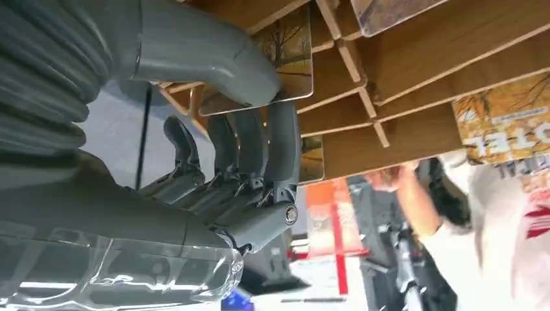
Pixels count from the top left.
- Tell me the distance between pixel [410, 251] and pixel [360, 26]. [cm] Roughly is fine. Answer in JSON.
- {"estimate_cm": 190}
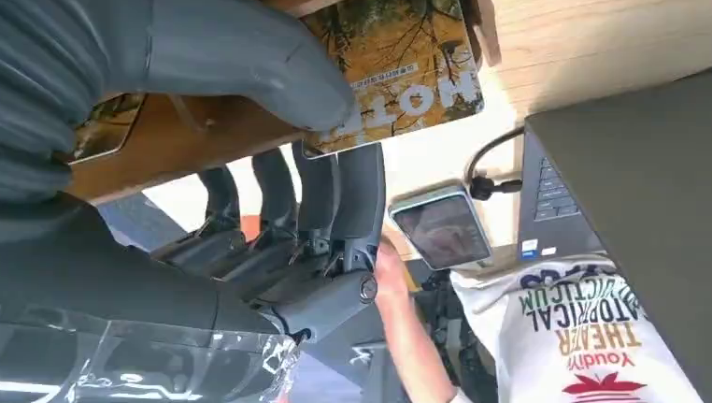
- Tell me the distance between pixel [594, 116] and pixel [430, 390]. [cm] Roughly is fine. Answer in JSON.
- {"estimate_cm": 49}
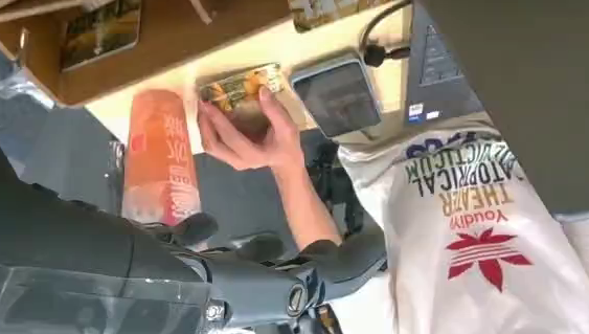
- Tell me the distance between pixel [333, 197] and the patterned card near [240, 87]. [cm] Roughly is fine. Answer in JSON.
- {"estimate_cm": 194}
